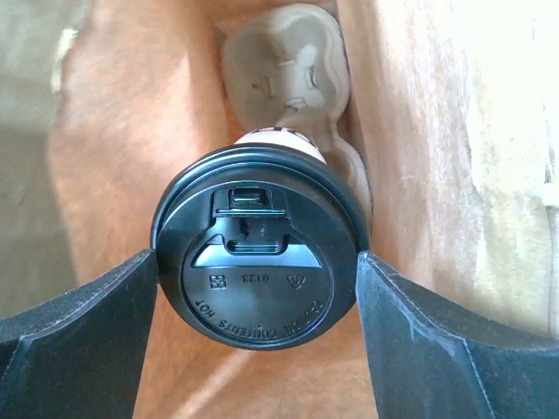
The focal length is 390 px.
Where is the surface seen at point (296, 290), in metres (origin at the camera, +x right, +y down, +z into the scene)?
(0.006, 0.030, 0.146)

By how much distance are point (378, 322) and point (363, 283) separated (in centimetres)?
1.9

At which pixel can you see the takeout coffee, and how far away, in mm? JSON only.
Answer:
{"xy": [252, 285], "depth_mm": 145}

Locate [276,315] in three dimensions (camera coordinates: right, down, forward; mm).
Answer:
(-1, 41, 150)

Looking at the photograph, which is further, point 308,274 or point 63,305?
point 308,274

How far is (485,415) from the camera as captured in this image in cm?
6.0

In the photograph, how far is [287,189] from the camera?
0.132 m

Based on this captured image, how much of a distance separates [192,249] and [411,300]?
78mm

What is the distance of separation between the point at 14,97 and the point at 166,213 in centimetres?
6.1

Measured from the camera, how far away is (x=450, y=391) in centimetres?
6.6

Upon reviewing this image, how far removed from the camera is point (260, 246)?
0.459ft

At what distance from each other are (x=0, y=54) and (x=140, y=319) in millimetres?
89

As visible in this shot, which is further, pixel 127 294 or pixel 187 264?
pixel 187 264

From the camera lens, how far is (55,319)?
3.17 inches

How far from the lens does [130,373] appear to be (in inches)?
4.36

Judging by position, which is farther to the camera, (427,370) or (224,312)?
(224,312)

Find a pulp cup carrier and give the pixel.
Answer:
[282,71]

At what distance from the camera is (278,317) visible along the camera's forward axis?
0.151 meters

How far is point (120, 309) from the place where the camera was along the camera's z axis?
10.4cm

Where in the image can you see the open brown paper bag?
(133,145)
